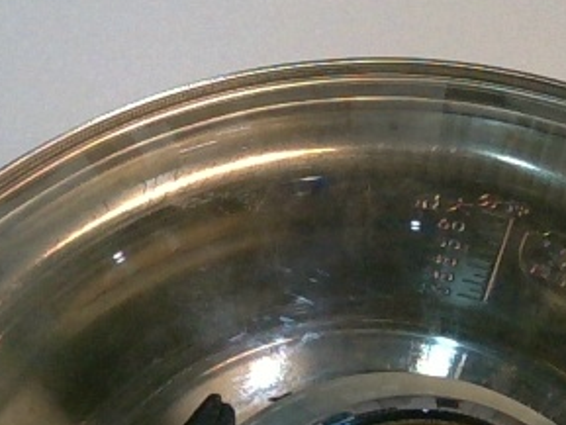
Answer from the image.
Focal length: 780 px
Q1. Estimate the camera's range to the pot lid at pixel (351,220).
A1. 20.4 cm.

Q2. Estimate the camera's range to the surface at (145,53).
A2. 40.6 cm.

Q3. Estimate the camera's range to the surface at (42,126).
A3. 38.4 cm.

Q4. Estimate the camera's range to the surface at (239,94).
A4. 19.9 cm.

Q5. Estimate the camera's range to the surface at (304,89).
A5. 20.0 cm.

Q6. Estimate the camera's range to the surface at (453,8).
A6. 40.9 cm.

